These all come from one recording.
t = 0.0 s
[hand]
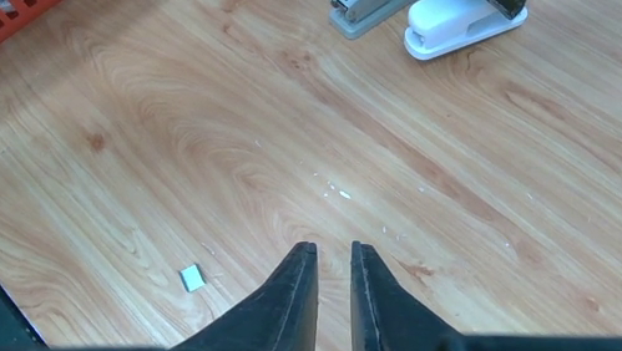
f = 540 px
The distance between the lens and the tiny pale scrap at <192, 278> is 36.5 cm.
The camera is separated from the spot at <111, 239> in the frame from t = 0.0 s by 38.4 cm.
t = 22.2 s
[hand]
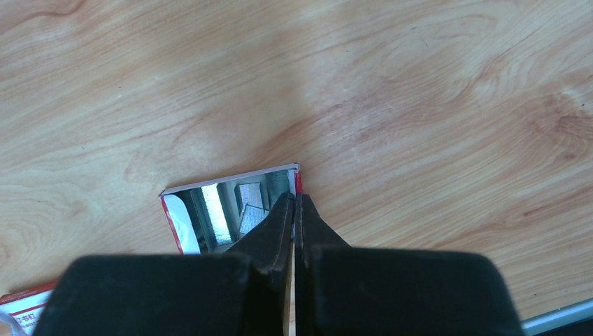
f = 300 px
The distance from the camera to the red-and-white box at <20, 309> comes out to 15.9 cm.
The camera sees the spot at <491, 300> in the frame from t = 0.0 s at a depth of 33.6 cm.
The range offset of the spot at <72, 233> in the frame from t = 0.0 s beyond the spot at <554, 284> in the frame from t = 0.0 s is 5.3 cm.
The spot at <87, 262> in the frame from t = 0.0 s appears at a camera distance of 37.8 cm.
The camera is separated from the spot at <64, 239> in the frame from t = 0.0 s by 38.8 cm.
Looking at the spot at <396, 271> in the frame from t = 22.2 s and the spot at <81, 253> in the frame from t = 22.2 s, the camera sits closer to the spot at <396, 271> in the frame from t = 22.2 s.
